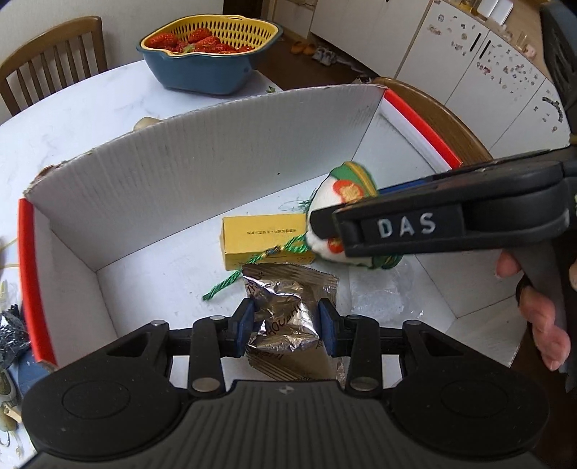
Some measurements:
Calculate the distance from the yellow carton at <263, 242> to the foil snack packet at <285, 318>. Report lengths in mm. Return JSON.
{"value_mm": 69}

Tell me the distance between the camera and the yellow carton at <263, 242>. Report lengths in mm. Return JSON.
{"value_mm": 192}

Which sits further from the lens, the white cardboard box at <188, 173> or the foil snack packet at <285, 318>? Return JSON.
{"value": "white cardboard box"}

